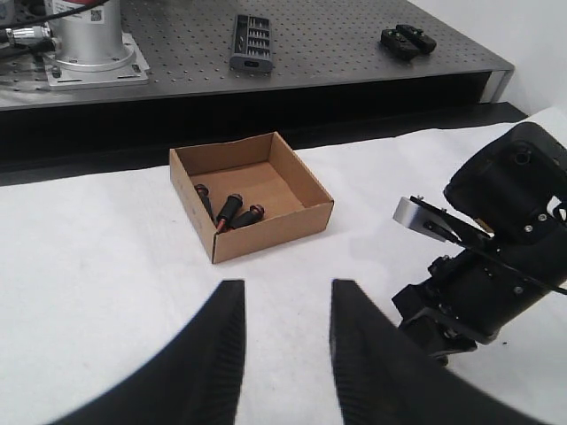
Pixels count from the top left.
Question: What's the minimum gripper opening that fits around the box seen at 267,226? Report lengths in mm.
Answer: 158

